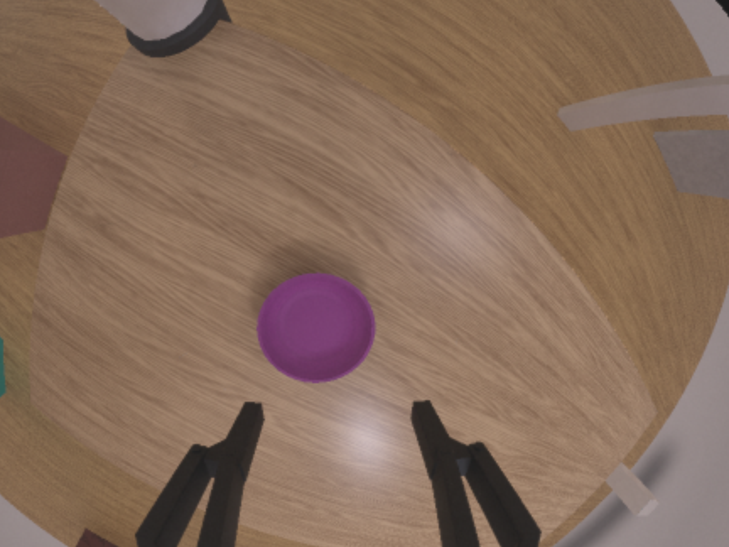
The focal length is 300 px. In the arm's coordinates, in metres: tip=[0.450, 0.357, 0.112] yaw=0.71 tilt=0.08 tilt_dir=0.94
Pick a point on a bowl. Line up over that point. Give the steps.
Bowl: pixel (316, 328)
Going straight down, the gripper lands at: (325, 328)
Offset right in the picture ≈ -0.008 m
Offset up in the picture ≈ -0.001 m
Picture right, in the arm's axes = (cos(yaw), sin(yaw)) = (cos(0.71), sin(0.71)) = (0.758, 0.652)
Picture up, in the arm's axes = (-sin(yaw), cos(yaw)) = (-0.652, 0.758)
Move = offset right × picture right + offset up × picture up = -0.008 × (0.758, 0.652) + (-0.001) × (-0.652, 0.758) = (-0.005, -0.006) m
New position = tip + move = (0.450, 0.357) + (-0.005, -0.006) = (0.445, 0.351) m
Length of the move = √((-0.005)² + (-0.006)²) = 0.008 m
Lined up before moving (within 0.02 m)? 0.008 < 0.02, so yes
